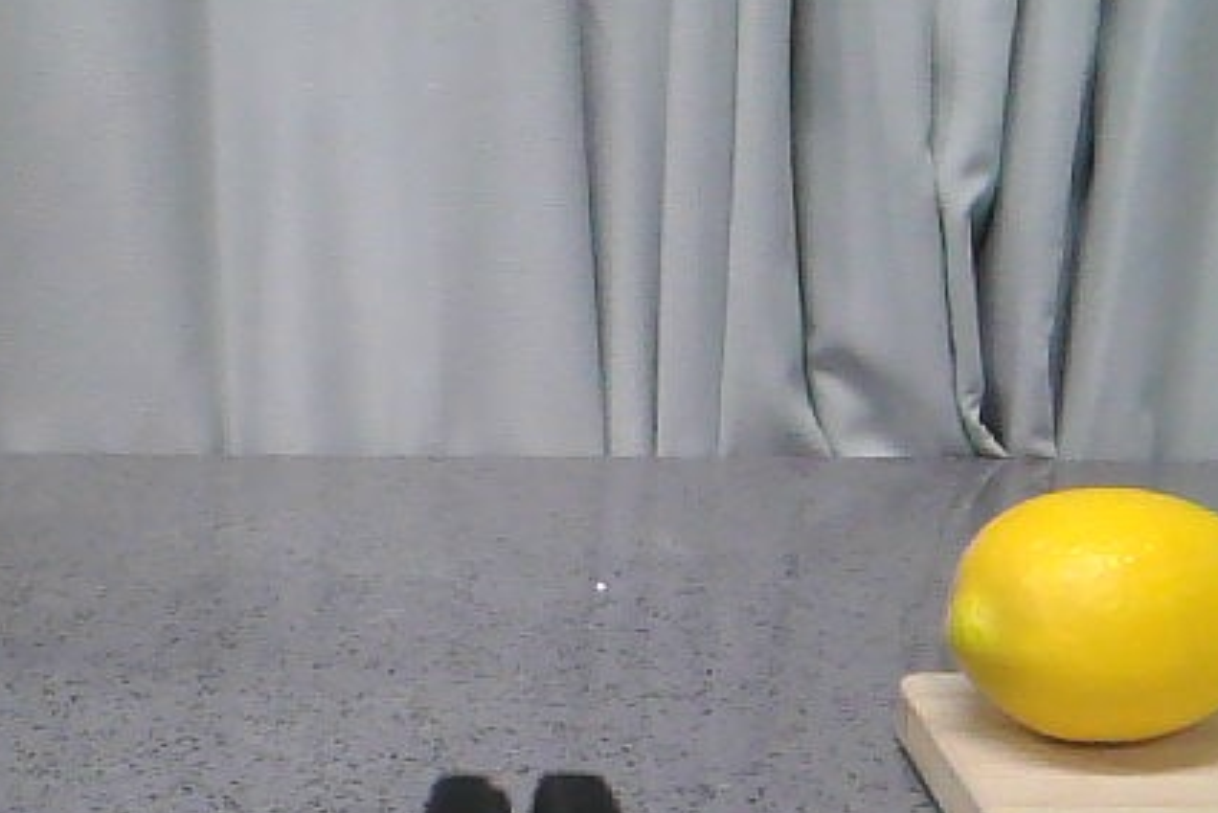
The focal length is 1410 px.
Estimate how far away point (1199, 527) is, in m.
0.36
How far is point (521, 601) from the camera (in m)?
0.52
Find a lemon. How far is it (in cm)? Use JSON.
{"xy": [1110, 610], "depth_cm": 33.9}
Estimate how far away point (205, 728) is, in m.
0.42
